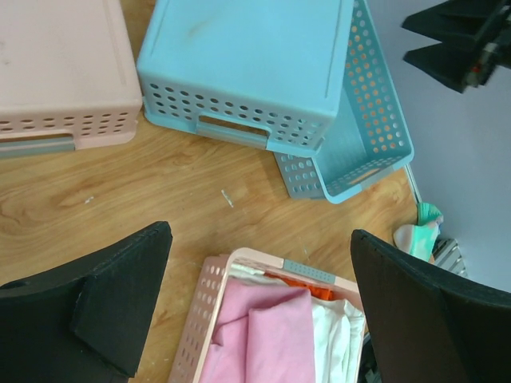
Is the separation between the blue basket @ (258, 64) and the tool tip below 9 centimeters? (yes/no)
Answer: no
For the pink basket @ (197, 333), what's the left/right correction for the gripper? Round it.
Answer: left by 6 centimeters
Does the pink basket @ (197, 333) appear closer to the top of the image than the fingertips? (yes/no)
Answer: no
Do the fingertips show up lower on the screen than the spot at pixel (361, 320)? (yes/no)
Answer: no
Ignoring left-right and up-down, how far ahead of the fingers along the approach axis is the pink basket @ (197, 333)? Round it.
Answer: around 1 centimeter
